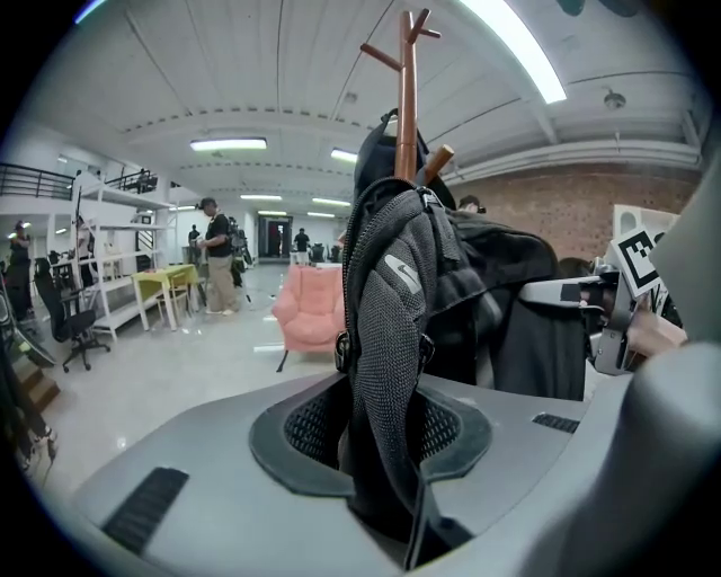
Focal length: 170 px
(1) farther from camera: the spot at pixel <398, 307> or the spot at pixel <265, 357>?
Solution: spot at pixel <265, 357>
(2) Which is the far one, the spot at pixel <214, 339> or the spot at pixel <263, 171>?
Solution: spot at pixel <263, 171>
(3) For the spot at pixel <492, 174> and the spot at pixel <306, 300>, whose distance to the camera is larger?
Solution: spot at pixel <492, 174>
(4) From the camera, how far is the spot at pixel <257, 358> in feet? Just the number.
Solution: 4.8
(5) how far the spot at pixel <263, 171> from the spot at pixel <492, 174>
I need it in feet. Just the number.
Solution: 15.0
